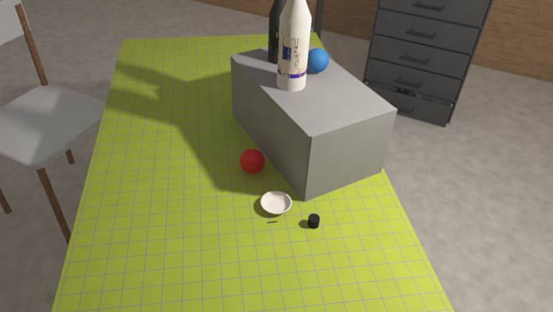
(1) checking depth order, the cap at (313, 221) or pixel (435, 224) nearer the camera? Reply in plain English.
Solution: Of the cap at (313, 221) and pixel (435, 224), the camera is closer to the cap at (313, 221).
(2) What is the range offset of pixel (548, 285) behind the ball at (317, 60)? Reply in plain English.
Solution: Pixel (548, 285) is farther from the camera than the ball at (317, 60) by 60.0 cm.
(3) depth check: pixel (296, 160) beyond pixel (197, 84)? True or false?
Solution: false
